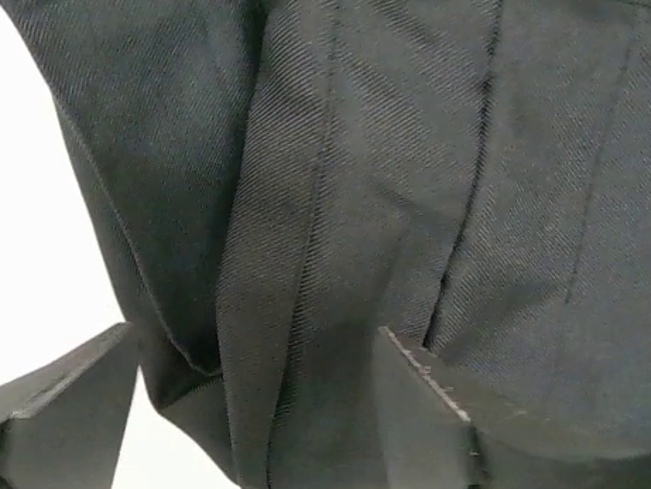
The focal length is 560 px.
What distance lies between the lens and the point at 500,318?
0.19m

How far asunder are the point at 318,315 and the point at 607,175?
4.35 inches

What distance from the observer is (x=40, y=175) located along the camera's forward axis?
0.565ft

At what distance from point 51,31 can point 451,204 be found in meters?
0.11

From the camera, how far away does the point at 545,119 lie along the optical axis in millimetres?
179

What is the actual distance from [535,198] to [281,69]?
0.09 m

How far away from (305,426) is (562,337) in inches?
3.87

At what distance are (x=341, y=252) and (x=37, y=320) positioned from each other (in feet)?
0.37

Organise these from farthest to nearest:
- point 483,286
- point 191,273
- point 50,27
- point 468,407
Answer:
point 483,286 > point 191,273 > point 50,27 > point 468,407

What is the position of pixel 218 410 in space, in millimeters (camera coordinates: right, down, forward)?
(-32, 50, 163)

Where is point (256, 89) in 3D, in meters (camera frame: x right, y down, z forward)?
(-0.018, -0.039, 0.143)

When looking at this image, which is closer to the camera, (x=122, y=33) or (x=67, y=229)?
(x=122, y=33)

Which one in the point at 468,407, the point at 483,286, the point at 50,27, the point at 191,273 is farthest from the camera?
the point at 483,286

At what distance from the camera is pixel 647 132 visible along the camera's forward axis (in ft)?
0.63

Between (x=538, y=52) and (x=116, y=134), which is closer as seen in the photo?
(x=116, y=134)

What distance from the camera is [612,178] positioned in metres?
0.19

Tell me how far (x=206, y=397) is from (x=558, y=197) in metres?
0.13

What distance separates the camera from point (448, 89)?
0.534 feet

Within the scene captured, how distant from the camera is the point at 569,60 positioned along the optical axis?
0.18m

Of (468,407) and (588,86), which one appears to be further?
(588,86)

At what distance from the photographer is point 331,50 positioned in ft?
0.46

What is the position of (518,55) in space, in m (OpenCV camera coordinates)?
(0.056, -0.055, 0.170)

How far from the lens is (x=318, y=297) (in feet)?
0.49
